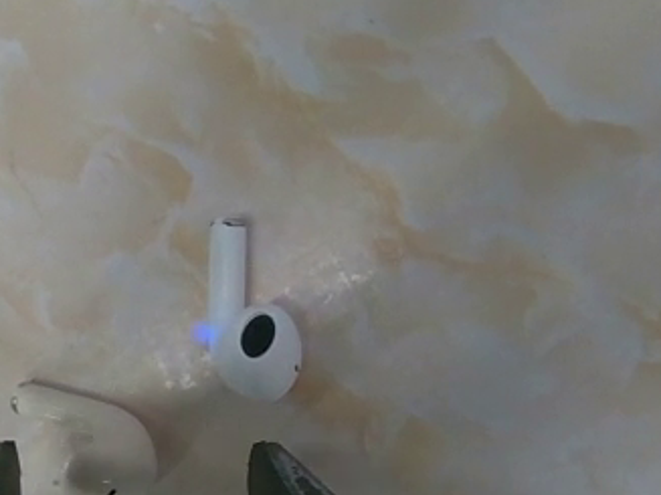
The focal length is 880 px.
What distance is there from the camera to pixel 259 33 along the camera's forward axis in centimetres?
15.4

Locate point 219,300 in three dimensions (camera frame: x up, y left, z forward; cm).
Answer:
(-0.9, 1.9, 15.1)

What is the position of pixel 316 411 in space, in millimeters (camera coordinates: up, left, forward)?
(-28, 3, 151)

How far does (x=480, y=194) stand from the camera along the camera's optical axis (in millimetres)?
149

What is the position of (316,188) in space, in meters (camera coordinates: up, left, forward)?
(0.010, 0.003, 0.152)

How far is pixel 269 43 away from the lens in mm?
153

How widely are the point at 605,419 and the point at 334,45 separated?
0.244 feet

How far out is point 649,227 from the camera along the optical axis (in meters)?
0.146

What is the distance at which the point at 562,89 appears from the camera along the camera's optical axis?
14.8 cm

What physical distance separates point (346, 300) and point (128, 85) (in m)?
0.054

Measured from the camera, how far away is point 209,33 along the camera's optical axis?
15.5 centimetres

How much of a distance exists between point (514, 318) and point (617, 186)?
2.5 centimetres

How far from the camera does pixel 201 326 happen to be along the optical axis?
0.504 feet

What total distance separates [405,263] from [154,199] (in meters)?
0.045

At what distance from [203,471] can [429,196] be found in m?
0.061

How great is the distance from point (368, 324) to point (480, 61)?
45 mm

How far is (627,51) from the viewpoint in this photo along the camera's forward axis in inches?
5.80

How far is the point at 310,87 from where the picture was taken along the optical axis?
0.500 ft
